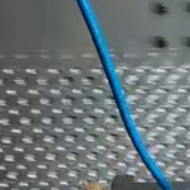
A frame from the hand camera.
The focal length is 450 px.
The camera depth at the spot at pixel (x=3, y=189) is 19 inches.
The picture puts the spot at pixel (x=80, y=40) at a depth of 17 inches.
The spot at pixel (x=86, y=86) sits 17 inches from the camera.
